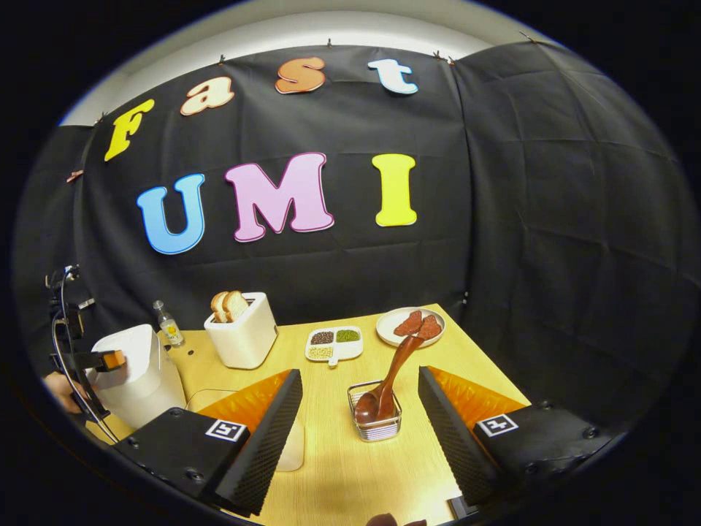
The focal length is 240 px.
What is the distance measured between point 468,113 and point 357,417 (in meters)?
1.253

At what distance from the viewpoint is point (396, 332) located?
63.3cm

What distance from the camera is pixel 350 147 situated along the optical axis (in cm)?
74.9

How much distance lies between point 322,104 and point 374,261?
72.5 centimetres

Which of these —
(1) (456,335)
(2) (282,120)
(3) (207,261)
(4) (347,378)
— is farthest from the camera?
(3) (207,261)

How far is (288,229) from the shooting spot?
2.594ft

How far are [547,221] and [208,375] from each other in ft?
3.925

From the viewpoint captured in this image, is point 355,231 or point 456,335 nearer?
point 456,335

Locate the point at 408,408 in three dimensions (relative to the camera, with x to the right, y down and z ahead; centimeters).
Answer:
(11.2, 32.3, 36.4)

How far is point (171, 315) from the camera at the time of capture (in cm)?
76.0

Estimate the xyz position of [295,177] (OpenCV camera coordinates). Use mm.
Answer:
(-192, -337, 745)

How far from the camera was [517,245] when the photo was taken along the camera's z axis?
71.5 centimetres

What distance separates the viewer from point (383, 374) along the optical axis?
1.581ft

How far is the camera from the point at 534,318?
2.128ft

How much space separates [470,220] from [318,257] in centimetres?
66.8

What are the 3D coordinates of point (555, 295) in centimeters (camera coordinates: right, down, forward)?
(70.3, 12.2, 56.5)

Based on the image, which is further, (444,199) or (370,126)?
(444,199)

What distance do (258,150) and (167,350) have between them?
89.1 centimetres

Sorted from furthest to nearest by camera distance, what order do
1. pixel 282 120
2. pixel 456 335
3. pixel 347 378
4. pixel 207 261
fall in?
1. pixel 207 261
2. pixel 282 120
3. pixel 456 335
4. pixel 347 378

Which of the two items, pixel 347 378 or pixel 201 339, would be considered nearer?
pixel 347 378

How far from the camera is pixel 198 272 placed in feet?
2.531

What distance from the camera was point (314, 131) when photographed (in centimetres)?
71.3

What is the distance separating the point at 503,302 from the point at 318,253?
773 millimetres
